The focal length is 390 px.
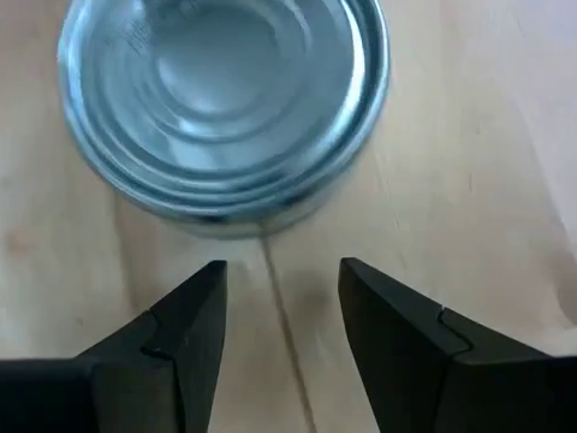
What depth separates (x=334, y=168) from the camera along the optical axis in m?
0.094

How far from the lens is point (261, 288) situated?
121 millimetres

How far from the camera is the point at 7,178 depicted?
0.409 ft

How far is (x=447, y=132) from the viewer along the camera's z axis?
12.9 cm

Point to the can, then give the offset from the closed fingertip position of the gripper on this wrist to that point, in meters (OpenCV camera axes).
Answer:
(226, 101), offset (-0.016, -0.046, -0.016)

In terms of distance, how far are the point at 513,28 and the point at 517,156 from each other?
44 mm

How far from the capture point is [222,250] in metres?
0.122

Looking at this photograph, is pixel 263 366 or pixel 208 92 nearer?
pixel 208 92

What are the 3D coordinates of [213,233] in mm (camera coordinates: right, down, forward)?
(-24, 5, 122)

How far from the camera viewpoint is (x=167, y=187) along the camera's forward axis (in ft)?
0.292

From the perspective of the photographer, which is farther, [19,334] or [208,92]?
[19,334]

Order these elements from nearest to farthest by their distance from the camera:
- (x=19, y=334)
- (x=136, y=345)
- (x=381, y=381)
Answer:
(x=136, y=345)
(x=381, y=381)
(x=19, y=334)

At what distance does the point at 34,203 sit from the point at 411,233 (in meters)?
0.123

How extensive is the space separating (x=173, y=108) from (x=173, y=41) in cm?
1.8

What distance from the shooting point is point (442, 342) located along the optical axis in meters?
0.065

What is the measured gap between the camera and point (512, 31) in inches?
5.30

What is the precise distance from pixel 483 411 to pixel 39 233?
0.129 meters

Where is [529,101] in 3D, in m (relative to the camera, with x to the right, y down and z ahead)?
(0.077, -0.037, 0.131)
